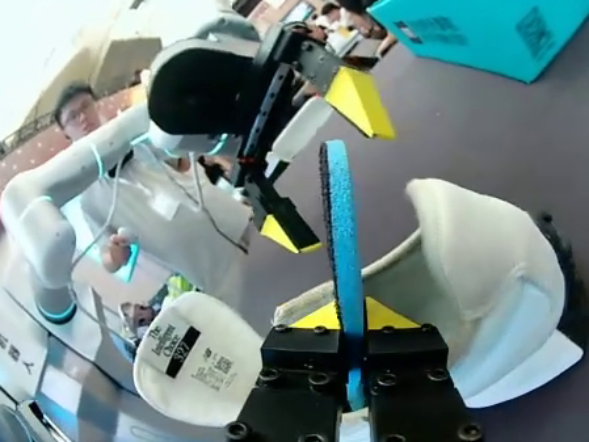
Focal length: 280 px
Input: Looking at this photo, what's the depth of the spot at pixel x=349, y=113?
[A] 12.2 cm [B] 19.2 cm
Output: A
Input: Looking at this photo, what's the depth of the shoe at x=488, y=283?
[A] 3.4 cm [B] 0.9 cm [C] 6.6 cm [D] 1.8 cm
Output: C
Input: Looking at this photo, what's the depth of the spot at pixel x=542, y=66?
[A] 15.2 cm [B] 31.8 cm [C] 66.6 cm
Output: A
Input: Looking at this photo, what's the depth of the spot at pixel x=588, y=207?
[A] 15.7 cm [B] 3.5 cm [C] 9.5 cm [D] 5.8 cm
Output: C
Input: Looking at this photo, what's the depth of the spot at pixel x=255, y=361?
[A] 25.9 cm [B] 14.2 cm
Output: B
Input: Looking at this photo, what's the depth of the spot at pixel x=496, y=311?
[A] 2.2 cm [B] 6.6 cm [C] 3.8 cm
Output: B
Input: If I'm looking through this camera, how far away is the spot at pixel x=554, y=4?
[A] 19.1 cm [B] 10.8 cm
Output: B
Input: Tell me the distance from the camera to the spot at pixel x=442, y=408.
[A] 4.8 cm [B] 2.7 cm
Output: A
